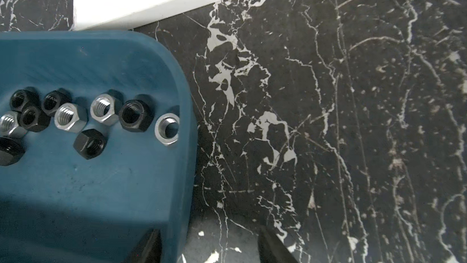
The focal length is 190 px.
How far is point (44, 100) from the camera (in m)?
0.183
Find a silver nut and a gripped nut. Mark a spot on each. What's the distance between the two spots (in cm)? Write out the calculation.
Silver nut: pixel (71, 114), depth ≈ 17.8 cm
Gripped nut: pixel (136, 114), depth ≈ 16.7 cm
Difference across the image ≈ 6.4 cm
Depth difference = 17.8 - 16.7 = 1.1 cm
Straight-line distance = √(difference across the image² + depth difference²) = √(6.4² + 1.1²) = 6.5 cm
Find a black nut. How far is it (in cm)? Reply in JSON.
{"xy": [90, 142], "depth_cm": 16.3}
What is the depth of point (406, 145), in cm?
13.2
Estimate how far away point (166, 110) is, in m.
0.168
